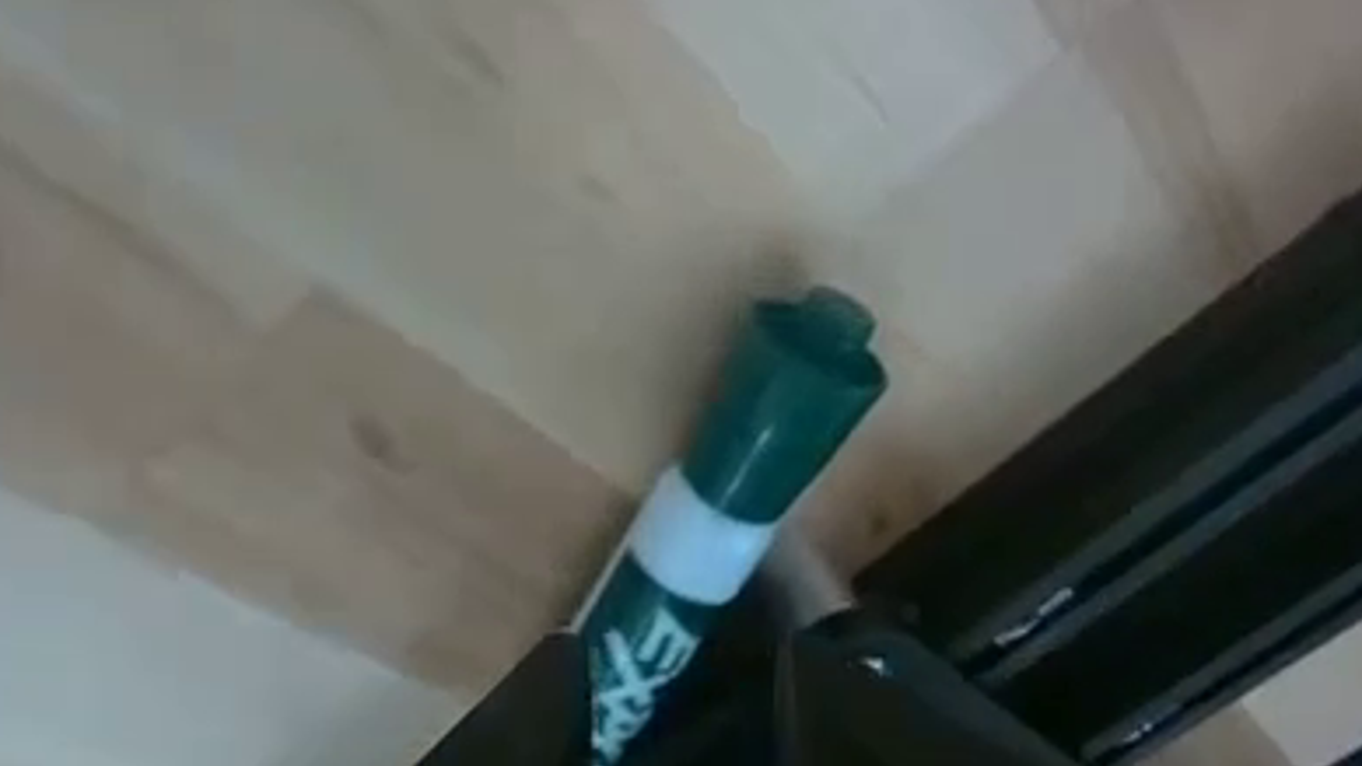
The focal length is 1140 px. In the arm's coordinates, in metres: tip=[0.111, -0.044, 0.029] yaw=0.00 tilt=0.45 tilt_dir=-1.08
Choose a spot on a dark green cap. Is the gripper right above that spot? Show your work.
Dark green cap: at (800, 386)
Spot straight below the gripper: (581, 378)
Gap right in the picture ≈ 0.023 m
Gap up in the picture ≈ 0.006 m
Picture right, in the arm's axes = (cos(yaw), sin(yaw)) = (cos(0.00), sin(0.00)) = (1.000, 0.000)
Picture up, in the arm's axes = (-sin(yaw), cos(yaw)) = (0.000, 1.000)
Move = gap right · picture right + gap up · picture up = 0.023 · (1.000, 0.000) + 0.006 · (0.000, 1.000) = (0.023, 0.006) m
Target = tip + move = (0.111, -0.044) + (0.023, 0.006) = (0.134, -0.038) m
Distance to move = √(0.023² + 0.006²) = 0.024 m
Lined up (within 0.02 m)? 0.024 ≥ 0.02, so no
